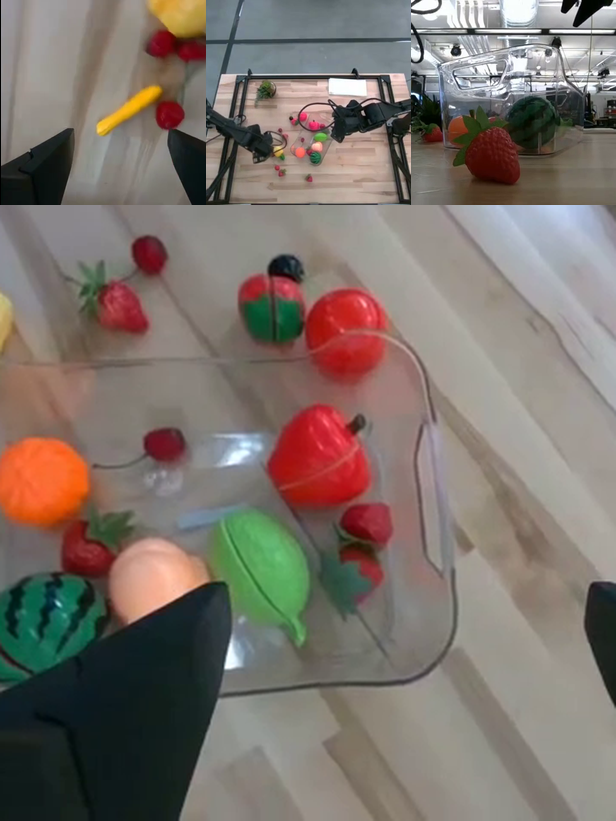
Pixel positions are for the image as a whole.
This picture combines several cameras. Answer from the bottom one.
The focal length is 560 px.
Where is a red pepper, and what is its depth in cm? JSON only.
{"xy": [320, 457], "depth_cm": 30.9}
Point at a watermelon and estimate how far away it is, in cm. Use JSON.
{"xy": [36, 626], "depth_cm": 26.6}
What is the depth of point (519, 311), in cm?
40.7
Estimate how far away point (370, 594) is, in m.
0.345
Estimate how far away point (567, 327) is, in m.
0.407
